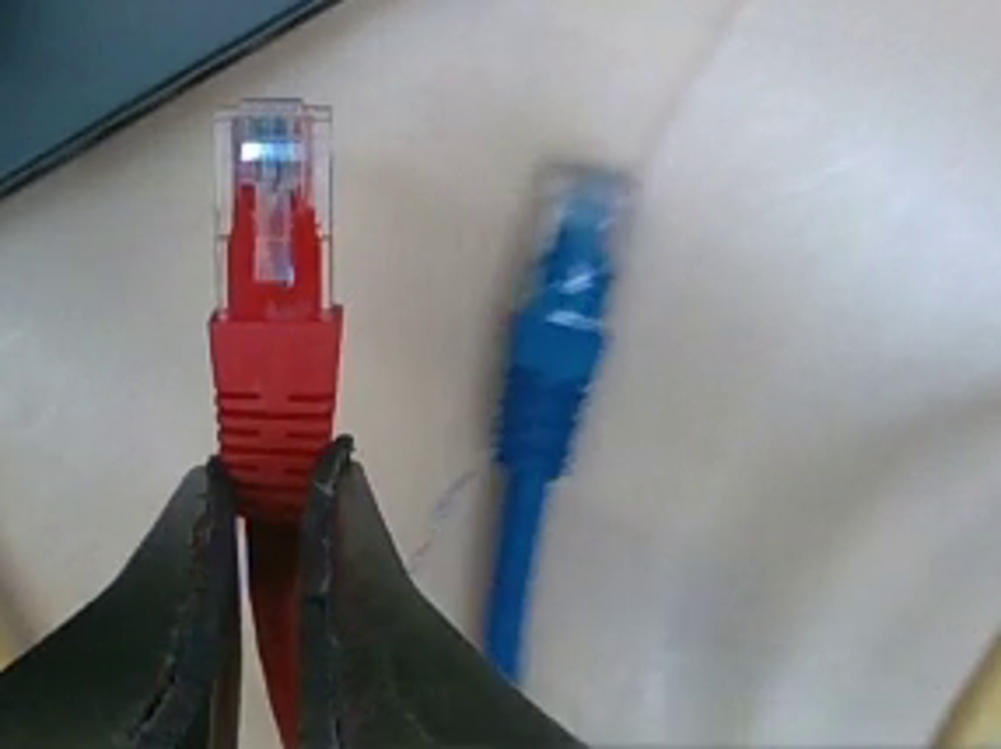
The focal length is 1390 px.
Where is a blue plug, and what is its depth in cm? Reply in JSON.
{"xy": [558, 334], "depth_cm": 18.9}
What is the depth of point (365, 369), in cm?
20.4
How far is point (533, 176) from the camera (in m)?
0.198
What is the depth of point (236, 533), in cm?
12.5
